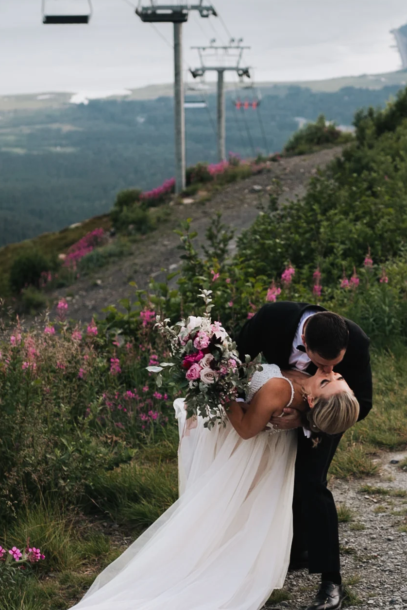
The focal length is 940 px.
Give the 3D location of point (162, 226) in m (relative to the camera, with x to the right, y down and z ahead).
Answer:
(-1.48, -2.86, 34.11)

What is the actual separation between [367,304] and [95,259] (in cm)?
2113

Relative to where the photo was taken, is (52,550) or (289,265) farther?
(289,265)

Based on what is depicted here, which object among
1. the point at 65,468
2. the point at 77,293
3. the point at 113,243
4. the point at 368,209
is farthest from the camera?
the point at 113,243

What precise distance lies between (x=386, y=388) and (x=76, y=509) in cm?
394

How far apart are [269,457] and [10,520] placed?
2219 mm

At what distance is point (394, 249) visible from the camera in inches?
561

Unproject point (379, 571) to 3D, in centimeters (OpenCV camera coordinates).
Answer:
(113, 172, 624)

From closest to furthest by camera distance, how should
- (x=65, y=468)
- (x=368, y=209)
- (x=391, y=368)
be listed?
(x=65, y=468)
(x=391, y=368)
(x=368, y=209)

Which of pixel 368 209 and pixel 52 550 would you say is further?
pixel 368 209

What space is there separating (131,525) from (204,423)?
193cm

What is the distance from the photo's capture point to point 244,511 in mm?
5885

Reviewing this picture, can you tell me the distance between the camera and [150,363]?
9767 mm

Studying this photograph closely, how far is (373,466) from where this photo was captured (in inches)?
321

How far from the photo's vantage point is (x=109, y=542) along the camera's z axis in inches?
271

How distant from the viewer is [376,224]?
49.5ft

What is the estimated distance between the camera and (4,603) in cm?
581

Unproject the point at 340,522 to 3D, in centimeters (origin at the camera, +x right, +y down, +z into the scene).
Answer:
(101, 161, 712)

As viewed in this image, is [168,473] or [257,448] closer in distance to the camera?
[257,448]

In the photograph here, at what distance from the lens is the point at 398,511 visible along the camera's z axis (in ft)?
23.8

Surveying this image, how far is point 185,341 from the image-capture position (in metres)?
5.67

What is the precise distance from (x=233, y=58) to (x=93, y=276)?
3566cm

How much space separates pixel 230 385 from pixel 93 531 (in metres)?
2.13
